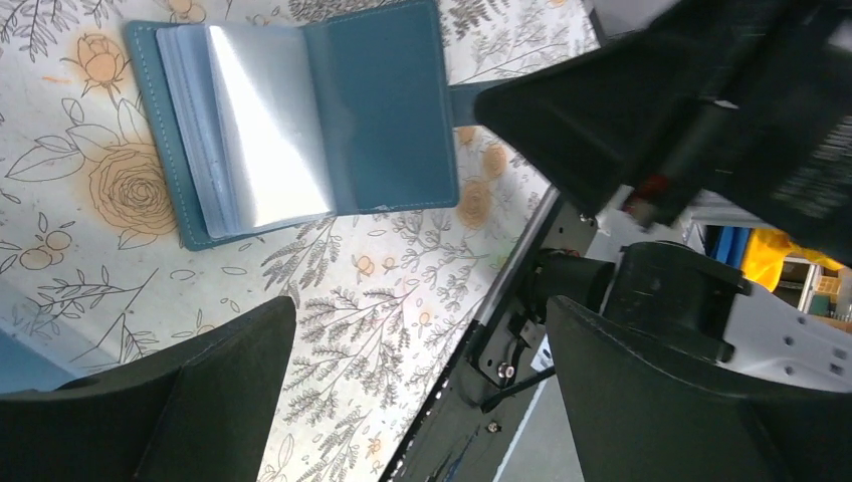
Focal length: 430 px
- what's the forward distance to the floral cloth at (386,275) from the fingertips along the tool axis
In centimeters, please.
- That'd be 9.1 centimeters.
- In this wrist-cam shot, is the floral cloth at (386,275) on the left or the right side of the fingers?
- Should be left.
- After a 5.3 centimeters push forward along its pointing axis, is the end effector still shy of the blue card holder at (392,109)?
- yes
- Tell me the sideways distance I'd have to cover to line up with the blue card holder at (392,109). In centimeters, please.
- Best guess: 1.6 centimeters left.
